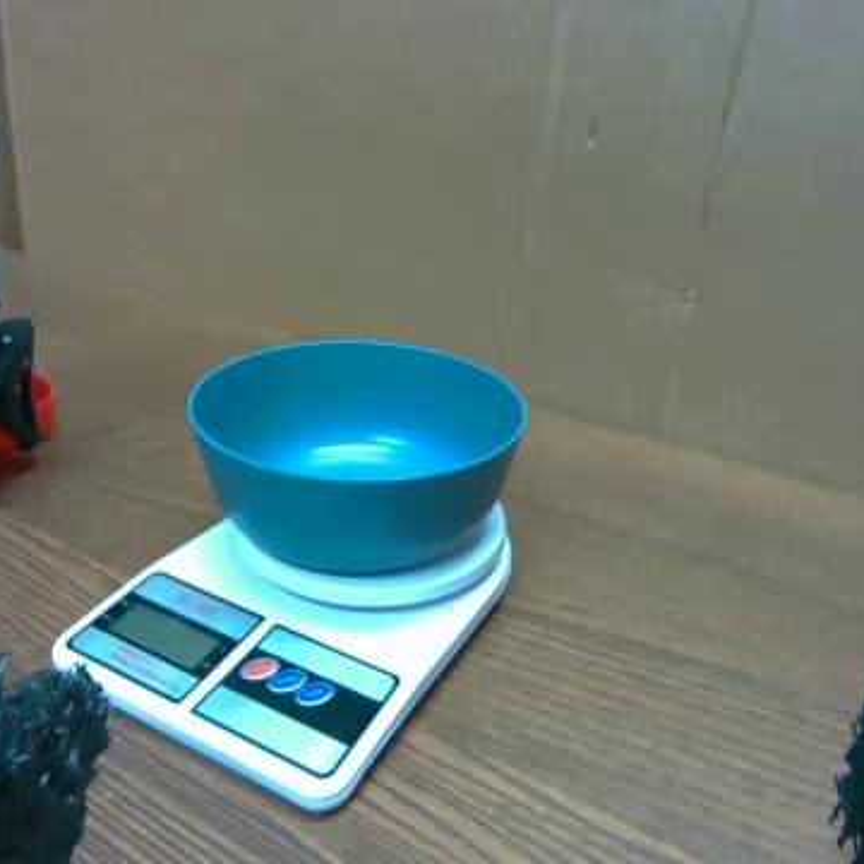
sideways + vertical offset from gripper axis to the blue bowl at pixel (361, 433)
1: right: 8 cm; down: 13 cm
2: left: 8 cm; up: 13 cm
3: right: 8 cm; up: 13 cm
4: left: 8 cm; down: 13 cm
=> 4
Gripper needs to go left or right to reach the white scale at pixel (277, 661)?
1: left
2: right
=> 1
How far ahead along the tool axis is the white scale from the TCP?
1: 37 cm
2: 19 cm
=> 2
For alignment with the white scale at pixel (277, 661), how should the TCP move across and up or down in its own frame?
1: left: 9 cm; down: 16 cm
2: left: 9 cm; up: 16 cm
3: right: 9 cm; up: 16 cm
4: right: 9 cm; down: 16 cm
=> 1
